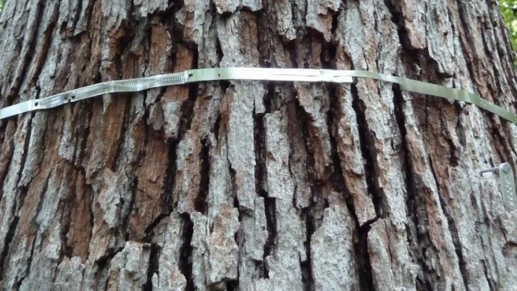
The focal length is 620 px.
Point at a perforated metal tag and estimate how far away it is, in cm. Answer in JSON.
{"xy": [508, 186], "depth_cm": 78.3}
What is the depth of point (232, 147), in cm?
74.4
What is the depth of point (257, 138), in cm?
75.2
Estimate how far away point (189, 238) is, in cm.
71.1
